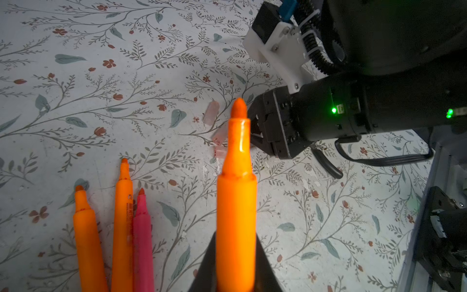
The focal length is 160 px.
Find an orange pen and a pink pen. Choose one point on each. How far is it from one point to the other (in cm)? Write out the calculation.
Orange pen: at (236, 197), depth ≈ 5.5 cm
Pink pen: at (142, 240), depth ≈ 14.6 cm
Difference in the image plane ≈ 10.4 cm
Depth difference = 14.6 - 5.5 = 9.1 cm
Total distance = √(difference in the image plane² + depth difference²) = √(10.4² + 9.1²) = 13.8 cm
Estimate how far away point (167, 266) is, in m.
0.15
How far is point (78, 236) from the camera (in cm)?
13.4
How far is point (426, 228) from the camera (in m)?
0.28
